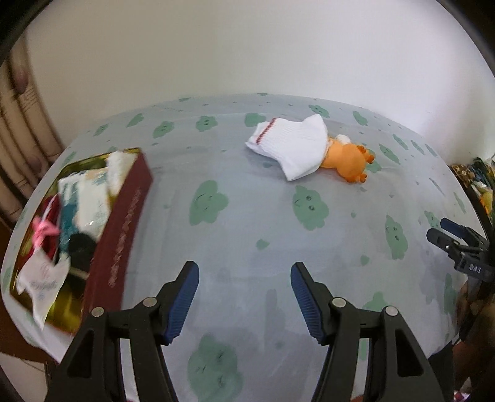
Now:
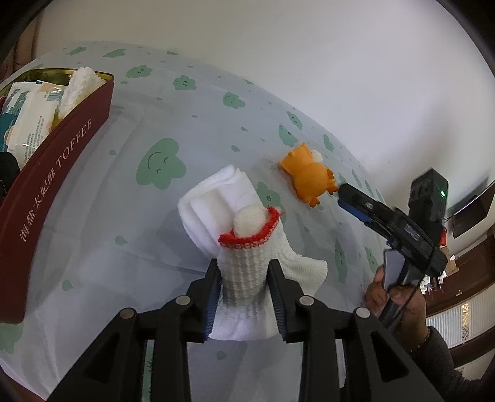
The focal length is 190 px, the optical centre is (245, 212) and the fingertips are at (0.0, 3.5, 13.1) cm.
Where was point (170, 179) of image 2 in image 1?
[216, 212]
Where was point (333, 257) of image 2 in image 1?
[384, 236]
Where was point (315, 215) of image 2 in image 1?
[361, 198]
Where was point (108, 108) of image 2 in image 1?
[148, 173]
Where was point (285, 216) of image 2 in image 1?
[328, 210]
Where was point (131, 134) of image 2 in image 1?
[176, 186]
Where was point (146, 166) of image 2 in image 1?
[195, 209]
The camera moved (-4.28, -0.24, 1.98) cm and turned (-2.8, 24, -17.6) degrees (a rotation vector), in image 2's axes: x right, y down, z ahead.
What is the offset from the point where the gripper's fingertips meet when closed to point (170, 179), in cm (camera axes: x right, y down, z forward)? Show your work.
Match in image 1: (216, 212)
Lens distortion: too large to triangulate
Depth by eye ≈ 16.1 cm
Right of the camera ≈ -6.8 cm
Down from the camera ≈ -3.0 cm
From the fingertips = (right, down, depth) − fingertips = (-6.8, -3.0, 16.1) − (0.0, 3.5, 13.1) = (-6.8, -6.5, 3.0) cm
Would closing now pinch that exact spot? no
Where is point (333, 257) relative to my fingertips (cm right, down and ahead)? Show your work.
Match in image 1: (384, 236)
Lens distortion: too large to triangulate
Depth by eye ≈ 22.8 cm
Right of the camera ≈ 11.8 cm
Down from the camera ≈ 6.0 cm
From the fingertips = (right, down, depth) − fingertips = (11.8, 6.0, 22.8) − (0.0, 3.5, 13.1) = (11.8, 2.5, 9.7) cm
Would closing now pinch that exact spot? no
